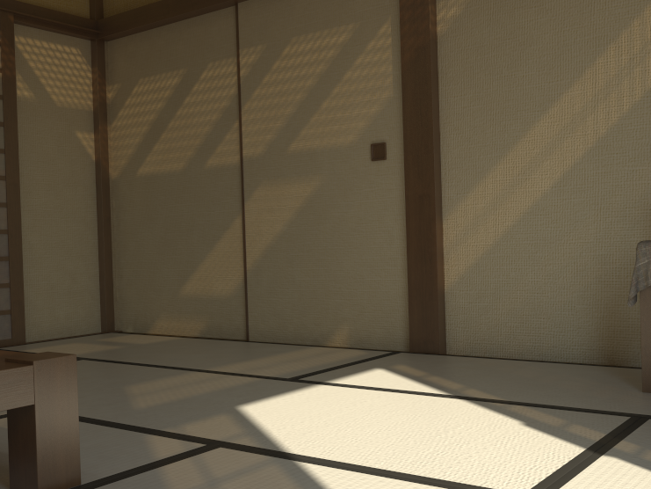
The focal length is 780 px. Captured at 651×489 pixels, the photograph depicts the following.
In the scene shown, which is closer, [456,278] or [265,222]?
[456,278]

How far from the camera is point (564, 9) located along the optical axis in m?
3.87

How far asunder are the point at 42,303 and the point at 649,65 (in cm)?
421

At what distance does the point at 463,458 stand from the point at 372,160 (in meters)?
2.58

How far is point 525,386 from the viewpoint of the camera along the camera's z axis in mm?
3249

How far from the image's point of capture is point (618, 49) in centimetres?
372

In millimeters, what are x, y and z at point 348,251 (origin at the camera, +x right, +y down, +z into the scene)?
(137, 40, 4670)

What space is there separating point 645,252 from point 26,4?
4.44 meters

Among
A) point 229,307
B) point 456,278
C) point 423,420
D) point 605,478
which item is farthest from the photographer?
point 229,307

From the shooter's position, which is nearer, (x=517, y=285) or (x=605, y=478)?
(x=605, y=478)

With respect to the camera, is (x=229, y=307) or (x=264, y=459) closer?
(x=264, y=459)

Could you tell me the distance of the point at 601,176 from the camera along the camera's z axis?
378 centimetres

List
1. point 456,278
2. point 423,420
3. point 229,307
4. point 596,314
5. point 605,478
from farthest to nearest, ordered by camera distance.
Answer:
point 229,307 → point 456,278 → point 596,314 → point 423,420 → point 605,478

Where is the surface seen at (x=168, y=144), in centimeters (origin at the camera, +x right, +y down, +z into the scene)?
(-113, -72, 561)

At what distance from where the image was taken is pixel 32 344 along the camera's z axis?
5.26 meters

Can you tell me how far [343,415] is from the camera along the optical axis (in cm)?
281

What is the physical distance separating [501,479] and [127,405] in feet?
5.47

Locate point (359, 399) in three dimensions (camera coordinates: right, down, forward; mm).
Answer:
(136, 615, 3081)

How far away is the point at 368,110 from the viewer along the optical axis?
15.0 ft

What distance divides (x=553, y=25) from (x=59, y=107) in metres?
3.58

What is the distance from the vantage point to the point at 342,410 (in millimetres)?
2897

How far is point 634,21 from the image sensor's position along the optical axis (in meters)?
3.67

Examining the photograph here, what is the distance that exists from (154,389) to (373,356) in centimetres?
128
